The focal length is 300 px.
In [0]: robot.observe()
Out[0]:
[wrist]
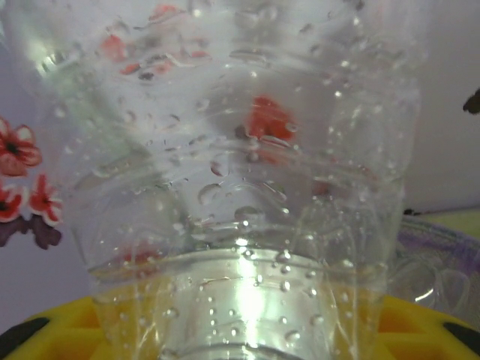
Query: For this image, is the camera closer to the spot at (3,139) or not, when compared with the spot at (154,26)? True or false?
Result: false
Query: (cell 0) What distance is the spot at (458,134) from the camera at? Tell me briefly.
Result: Around 40.0 cm.
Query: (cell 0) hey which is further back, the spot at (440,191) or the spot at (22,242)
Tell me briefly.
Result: Looks like the spot at (440,191).
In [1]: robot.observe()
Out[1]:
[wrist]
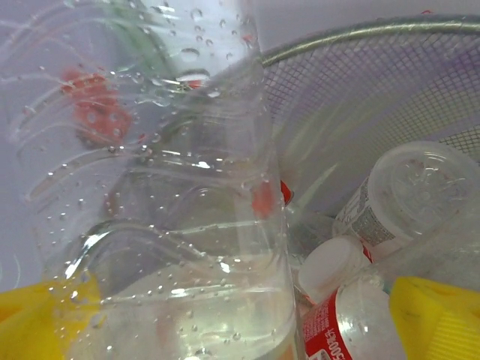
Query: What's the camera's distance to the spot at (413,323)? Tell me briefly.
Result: Around 8.4 cm.
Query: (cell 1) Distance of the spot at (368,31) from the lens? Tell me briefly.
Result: About 14.1 cm.
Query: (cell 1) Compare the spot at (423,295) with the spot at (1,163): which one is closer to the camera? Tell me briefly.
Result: The spot at (423,295) is nearer the lens.
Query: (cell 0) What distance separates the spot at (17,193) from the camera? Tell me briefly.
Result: That's 28.1 cm.
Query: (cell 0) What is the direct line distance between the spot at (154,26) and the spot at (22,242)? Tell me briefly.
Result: The distance is about 23.6 cm.
